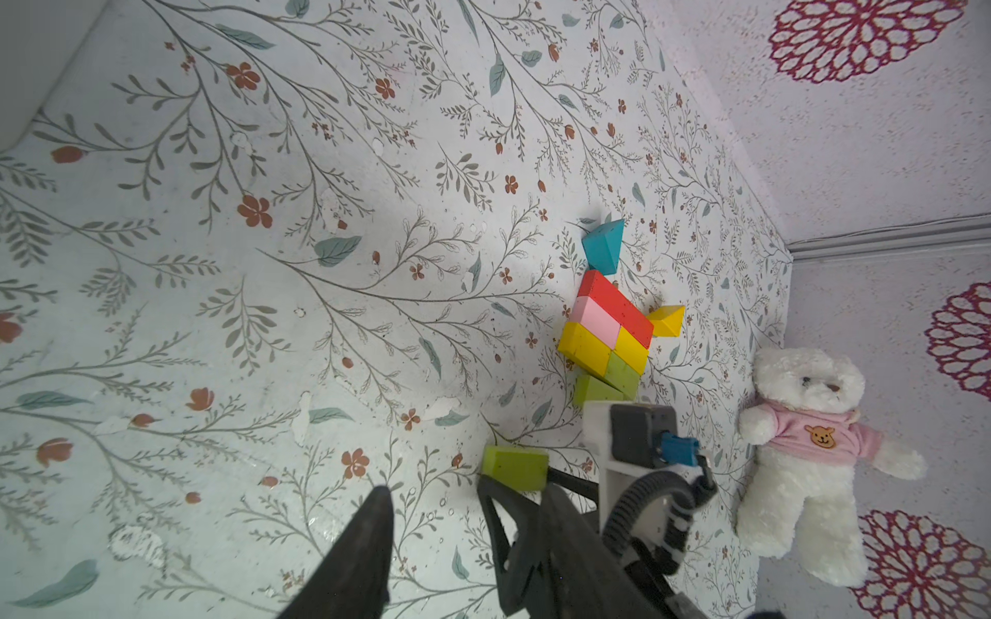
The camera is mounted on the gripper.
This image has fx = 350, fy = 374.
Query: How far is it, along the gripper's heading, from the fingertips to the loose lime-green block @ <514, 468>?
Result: 137 mm.
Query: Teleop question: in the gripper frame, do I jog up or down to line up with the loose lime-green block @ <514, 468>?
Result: Down.
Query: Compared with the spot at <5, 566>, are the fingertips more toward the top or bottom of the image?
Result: Top.
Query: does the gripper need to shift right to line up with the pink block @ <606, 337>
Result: Yes.
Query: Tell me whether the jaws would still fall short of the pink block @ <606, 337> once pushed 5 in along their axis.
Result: Yes.
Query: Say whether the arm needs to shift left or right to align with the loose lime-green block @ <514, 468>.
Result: Right.
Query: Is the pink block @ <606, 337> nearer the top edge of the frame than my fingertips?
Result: Yes.
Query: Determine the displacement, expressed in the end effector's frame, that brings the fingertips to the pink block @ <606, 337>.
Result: Right 141 mm; down 103 mm; forward 249 mm.
